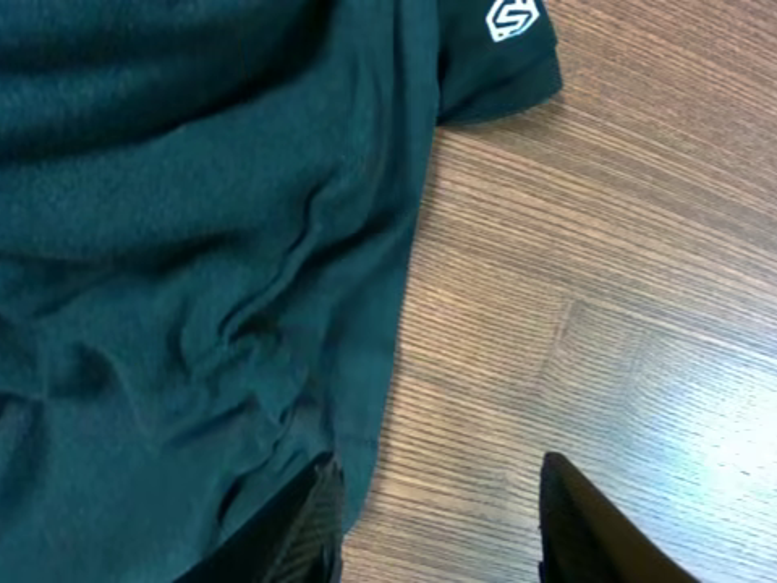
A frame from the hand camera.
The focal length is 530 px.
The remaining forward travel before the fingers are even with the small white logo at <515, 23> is 13.3 cm.
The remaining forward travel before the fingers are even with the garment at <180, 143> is 5.9 cm.
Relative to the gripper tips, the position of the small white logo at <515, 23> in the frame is higher.
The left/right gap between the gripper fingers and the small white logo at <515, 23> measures 2.5 cm right.
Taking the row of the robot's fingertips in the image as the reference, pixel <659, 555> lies below it.
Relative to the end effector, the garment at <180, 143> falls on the left.
